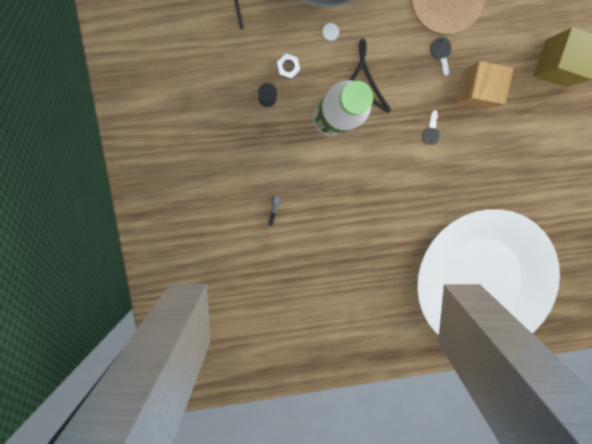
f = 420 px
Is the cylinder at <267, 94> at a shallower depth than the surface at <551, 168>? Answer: yes
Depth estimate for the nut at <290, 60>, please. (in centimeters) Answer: 53.0 cm
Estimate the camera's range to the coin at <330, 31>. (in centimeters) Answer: 53.5 cm
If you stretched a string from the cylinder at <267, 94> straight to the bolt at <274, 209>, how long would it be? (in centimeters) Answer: 14.5 cm
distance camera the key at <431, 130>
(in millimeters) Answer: 559 mm
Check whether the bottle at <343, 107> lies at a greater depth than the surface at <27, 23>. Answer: no
